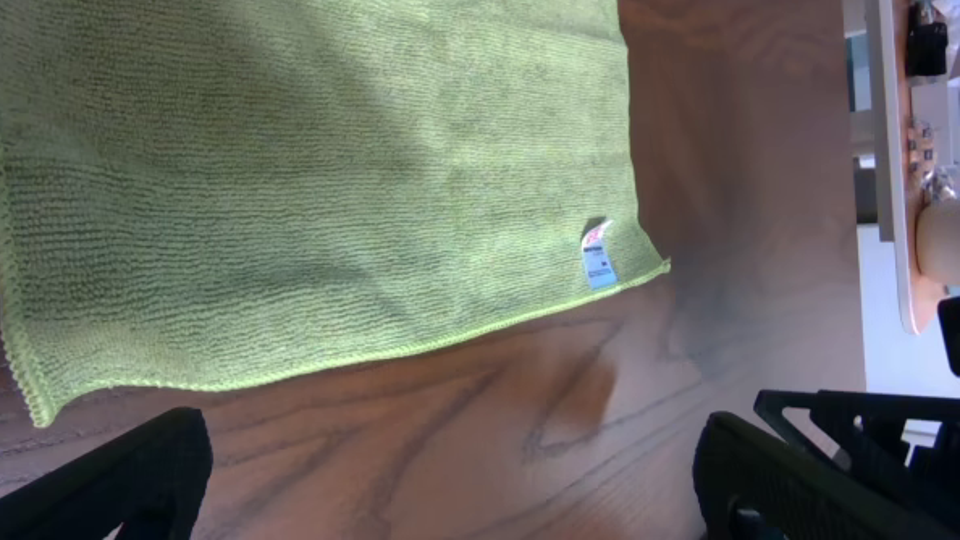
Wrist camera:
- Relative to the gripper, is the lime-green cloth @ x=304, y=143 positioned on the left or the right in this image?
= left
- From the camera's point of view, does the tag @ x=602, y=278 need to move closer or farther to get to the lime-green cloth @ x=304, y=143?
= closer
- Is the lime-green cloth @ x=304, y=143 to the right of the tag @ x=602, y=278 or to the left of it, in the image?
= left
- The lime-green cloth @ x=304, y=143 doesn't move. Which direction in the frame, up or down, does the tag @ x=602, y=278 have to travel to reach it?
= up
